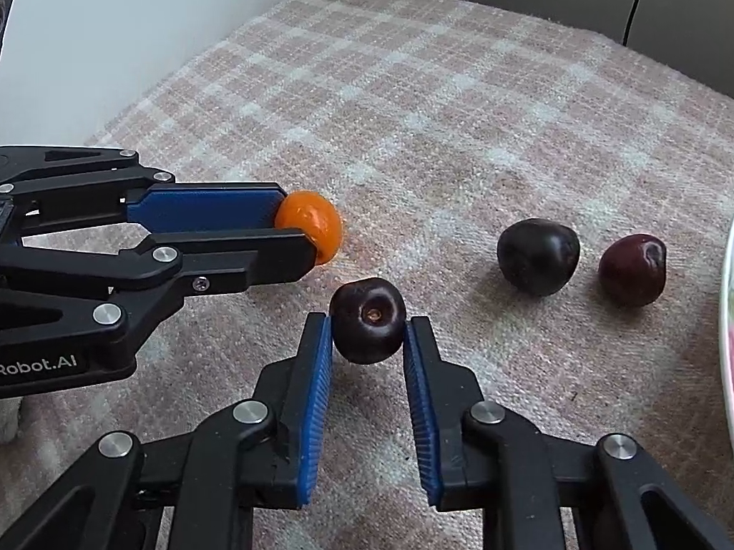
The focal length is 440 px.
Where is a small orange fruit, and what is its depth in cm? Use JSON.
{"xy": [308, 212], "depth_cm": 14.7}
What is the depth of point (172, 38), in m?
0.307
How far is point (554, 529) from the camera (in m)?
0.047
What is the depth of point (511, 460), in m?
0.064
